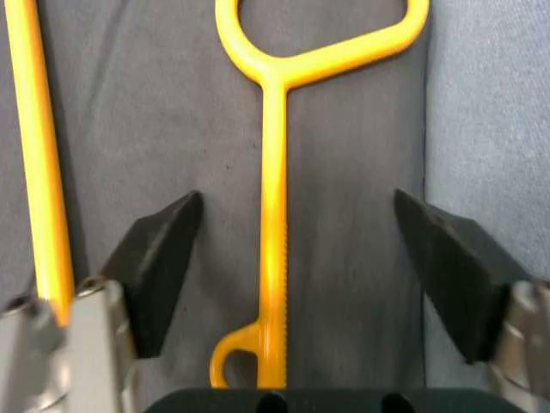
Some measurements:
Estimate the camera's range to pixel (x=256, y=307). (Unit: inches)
Roughly 5.4 in.
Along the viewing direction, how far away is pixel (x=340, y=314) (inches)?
Roughly 5.6 in.
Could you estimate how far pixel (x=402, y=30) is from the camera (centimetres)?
Roughly 14.8 cm.
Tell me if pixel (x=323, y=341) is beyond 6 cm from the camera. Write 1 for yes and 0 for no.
1
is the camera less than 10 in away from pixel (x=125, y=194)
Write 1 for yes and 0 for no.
1
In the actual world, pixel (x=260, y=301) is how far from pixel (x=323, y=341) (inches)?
Roughly 1.5 in.
